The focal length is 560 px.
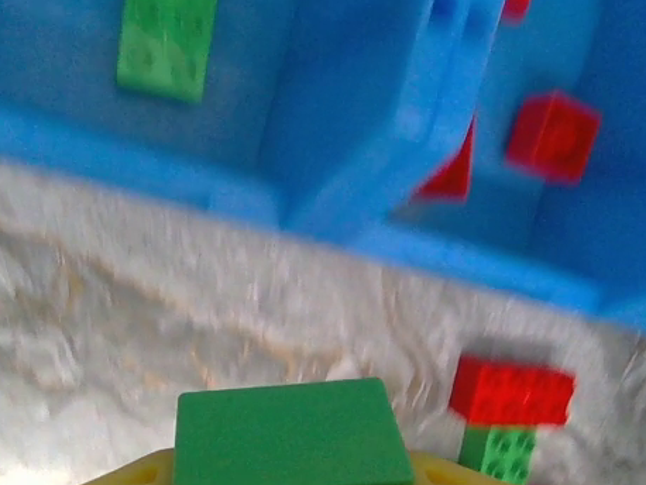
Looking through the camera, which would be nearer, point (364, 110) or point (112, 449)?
point (364, 110)

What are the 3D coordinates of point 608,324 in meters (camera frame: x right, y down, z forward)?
(0.168, 0.049, 0.336)

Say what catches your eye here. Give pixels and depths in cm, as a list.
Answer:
- green brick (292, 464): 7.4 cm

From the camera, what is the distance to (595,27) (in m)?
0.299

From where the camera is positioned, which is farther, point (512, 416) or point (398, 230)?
point (512, 416)

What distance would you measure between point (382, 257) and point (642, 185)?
0.126 m

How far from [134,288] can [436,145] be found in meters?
0.143

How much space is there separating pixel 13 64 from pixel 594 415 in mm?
357

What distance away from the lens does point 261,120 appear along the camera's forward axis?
239mm

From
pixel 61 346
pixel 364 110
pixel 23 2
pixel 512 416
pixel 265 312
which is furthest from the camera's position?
pixel 512 416

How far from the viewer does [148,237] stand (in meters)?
0.229

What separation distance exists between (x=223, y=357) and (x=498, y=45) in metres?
0.198

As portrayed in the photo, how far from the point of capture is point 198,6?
204 millimetres

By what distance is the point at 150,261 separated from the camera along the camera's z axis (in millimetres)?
230

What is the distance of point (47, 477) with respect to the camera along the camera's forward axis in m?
0.223

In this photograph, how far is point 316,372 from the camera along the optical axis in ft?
0.872

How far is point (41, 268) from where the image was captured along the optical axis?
0.214 meters

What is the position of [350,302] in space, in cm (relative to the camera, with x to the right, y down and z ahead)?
(1.3, 2.9, 26.9)
